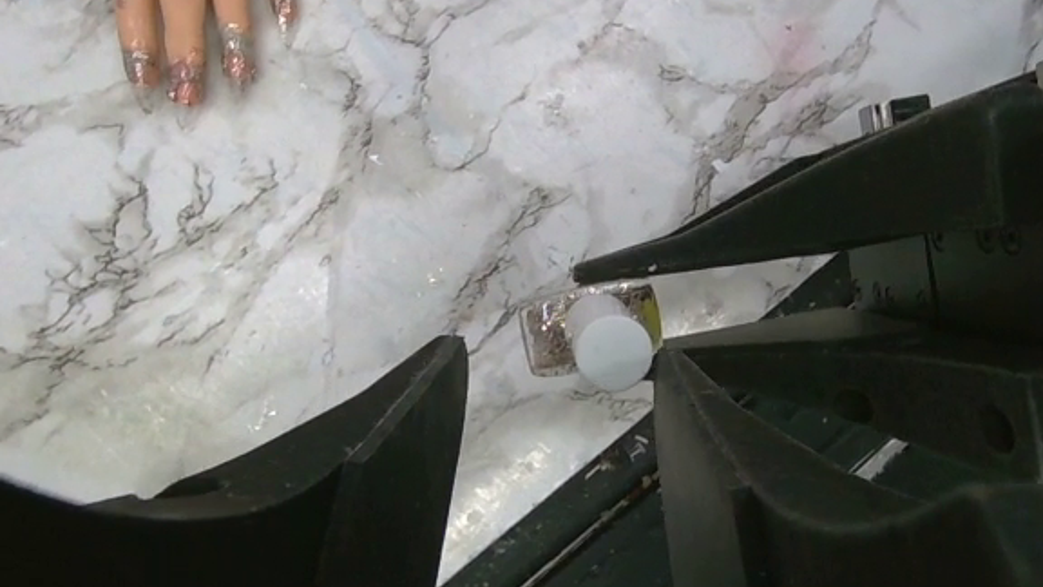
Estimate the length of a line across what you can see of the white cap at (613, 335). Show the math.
Actual span: about 1.5 cm
Opposite edges: (579, 368), (633, 317)
Span in pixels = sqrt((633 - 579)^2 + (368 - 317)^2) = 74 px
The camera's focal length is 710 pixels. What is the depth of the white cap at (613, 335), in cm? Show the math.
Depth = focal length * actual span / span in pixels = 710 * 1.5 / 74 = 14.4 cm
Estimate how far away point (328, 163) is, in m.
0.322
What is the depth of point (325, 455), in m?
0.086
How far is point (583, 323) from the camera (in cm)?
14.5
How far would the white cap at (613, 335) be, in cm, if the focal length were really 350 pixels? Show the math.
Depth = focal length * actual span / span in pixels = 350 * 1.5 / 74 = 7.1 cm
